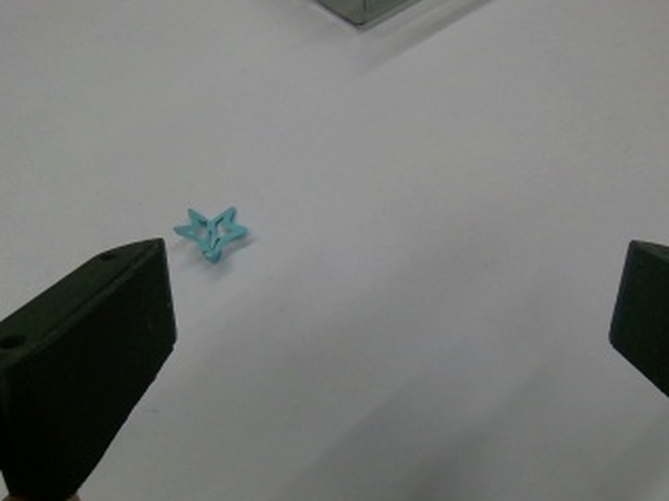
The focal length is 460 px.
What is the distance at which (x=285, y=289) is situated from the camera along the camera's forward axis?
16.8 cm

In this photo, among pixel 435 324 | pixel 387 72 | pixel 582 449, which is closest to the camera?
pixel 582 449

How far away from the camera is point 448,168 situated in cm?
18.7

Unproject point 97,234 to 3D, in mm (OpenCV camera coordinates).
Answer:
(-99, -7, 195)

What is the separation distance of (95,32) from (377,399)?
10.86 inches

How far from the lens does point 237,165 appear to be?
0.670 ft

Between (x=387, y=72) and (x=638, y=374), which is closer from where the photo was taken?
(x=638, y=374)

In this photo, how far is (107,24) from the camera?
0.283 m

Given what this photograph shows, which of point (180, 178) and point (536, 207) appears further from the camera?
point (180, 178)

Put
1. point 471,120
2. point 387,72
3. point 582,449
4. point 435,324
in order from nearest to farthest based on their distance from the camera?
point 582,449
point 435,324
point 471,120
point 387,72

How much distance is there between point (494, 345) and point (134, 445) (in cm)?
11.9

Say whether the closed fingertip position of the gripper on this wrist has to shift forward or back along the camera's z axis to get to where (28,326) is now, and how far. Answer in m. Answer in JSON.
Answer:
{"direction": "back", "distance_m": 0.048}

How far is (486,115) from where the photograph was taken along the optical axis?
0.199 m

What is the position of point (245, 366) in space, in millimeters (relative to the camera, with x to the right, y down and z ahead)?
(-30, 39, 154)

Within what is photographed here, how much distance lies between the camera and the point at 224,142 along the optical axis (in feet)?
0.700

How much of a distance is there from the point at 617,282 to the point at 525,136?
74 millimetres

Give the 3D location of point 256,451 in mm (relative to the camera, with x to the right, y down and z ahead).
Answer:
(-24, 62, 139)

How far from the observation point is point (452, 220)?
0.173 m

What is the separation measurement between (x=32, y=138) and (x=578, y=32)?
27.9 centimetres

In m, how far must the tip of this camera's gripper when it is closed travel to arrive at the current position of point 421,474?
0.060

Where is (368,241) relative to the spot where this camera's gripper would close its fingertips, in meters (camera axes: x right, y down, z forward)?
(-0.003, -0.011, 0.061)

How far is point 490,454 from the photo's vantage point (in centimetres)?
12.9

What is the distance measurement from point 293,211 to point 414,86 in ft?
0.291

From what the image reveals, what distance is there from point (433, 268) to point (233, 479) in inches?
3.72

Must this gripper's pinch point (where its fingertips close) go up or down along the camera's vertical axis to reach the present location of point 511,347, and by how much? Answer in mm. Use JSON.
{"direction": "down", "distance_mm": 24}

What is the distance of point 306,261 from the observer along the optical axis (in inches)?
6.80

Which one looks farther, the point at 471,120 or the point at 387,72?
the point at 387,72
